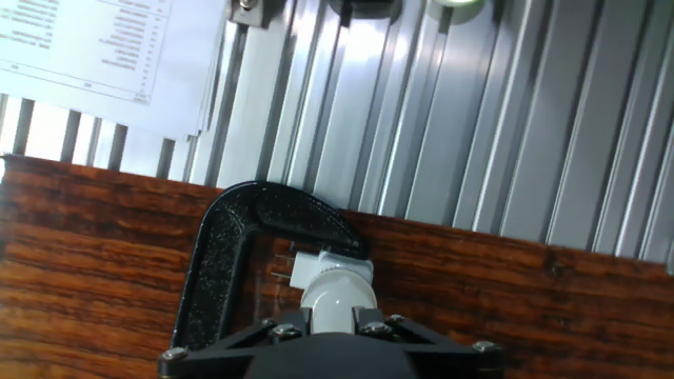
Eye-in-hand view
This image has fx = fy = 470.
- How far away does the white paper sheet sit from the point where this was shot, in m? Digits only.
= 0.385
